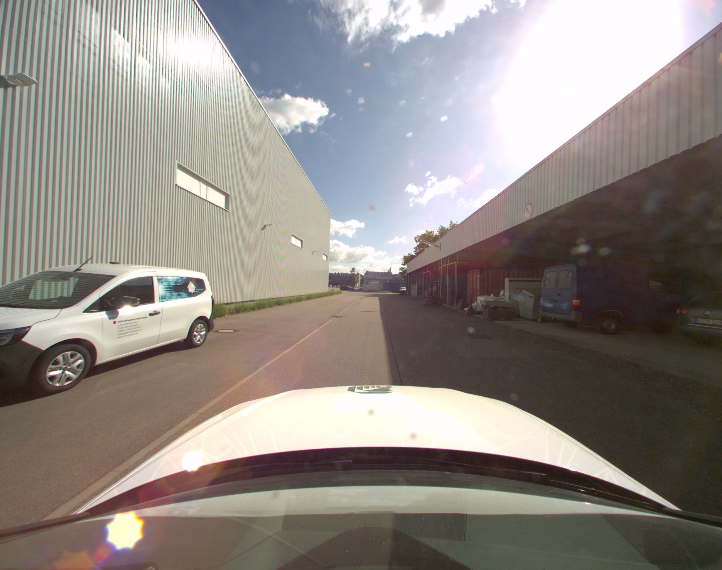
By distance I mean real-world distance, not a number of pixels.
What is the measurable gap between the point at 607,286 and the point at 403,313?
902 cm

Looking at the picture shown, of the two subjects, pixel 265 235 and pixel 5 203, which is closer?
pixel 5 203

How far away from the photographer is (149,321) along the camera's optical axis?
193 inches

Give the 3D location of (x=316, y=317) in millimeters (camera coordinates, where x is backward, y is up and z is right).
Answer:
(-13726, -1687, -2538)

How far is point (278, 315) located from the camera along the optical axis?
13.2m

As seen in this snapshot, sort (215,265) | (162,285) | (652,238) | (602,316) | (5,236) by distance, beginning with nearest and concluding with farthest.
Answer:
(162,285)
(5,236)
(602,316)
(215,265)
(652,238)

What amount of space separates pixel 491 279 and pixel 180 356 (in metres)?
15.6

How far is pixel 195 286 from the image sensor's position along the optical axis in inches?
251

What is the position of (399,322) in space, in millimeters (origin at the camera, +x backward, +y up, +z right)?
(-11153, -1616, 1393)

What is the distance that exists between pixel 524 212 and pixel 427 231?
164 feet

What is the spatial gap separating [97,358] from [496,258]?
32829 mm

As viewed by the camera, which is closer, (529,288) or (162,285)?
(162,285)

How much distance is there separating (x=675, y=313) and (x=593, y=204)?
5919mm

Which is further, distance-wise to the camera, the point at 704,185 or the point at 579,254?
the point at 579,254

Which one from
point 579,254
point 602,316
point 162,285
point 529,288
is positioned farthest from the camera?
point 579,254

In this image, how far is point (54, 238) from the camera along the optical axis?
7.48 meters

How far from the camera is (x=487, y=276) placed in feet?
53.2

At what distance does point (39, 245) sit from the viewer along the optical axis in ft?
23.5

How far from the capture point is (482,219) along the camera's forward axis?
13.9 meters

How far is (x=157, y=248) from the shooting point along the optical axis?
10952 millimetres

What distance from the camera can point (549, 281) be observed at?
34.4 ft

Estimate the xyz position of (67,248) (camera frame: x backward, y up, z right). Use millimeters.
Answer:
(-7803, 996, -8629)

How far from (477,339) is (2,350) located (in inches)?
342
